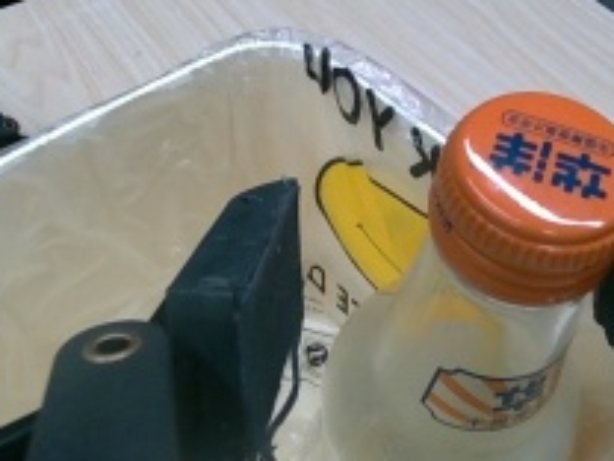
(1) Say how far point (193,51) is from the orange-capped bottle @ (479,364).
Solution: 35.7 centimetres
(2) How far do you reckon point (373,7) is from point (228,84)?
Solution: 26.8 centimetres
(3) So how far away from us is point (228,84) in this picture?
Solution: 20.2 centimetres
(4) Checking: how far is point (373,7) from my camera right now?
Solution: 43.6 centimetres
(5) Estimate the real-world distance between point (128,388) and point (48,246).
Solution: 14.5 centimetres
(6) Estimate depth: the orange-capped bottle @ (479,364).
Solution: 9.3 centimetres
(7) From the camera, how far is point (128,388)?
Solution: 6.4 centimetres
